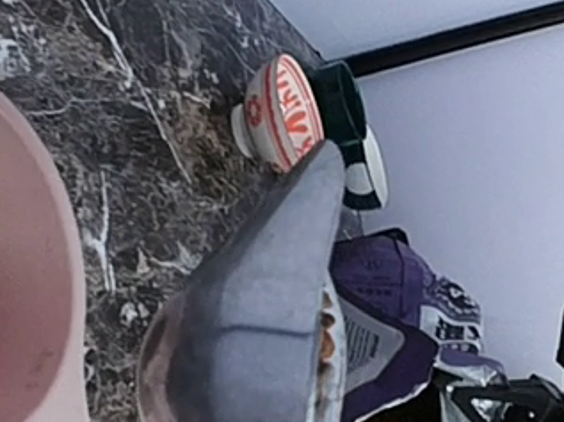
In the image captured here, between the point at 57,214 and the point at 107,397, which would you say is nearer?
the point at 57,214

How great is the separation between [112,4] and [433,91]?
71.1 cm

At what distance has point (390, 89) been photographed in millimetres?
1022

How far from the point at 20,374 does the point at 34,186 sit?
0.072 metres

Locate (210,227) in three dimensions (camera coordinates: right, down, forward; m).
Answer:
(-0.054, 0.012, 0.460)

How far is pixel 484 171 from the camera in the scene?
94.4cm

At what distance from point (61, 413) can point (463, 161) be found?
85.8 centimetres

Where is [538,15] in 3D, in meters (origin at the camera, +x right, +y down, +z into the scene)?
(0.425, -0.321, 0.915)

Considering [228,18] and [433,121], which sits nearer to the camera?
[228,18]

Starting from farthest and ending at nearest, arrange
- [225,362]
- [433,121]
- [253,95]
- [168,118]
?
[433,121] > [253,95] > [168,118] > [225,362]

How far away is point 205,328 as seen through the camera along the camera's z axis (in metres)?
0.093

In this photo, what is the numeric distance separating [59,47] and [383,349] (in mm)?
315

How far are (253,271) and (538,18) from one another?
97.7cm

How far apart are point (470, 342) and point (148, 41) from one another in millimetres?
349

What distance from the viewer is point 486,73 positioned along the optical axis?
0.963 meters

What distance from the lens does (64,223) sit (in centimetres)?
23.3

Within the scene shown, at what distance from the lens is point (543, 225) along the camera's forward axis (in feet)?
2.947

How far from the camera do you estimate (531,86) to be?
93.2 centimetres

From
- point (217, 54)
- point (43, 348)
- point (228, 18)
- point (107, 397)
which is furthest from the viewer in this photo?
point (228, 18)

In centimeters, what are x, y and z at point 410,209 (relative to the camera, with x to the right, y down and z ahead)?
(20.8, -0.2, 98.2)

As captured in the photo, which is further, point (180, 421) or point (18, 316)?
point (18, 316)

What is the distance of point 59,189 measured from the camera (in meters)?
0.233

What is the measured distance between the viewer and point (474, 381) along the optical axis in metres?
0.449
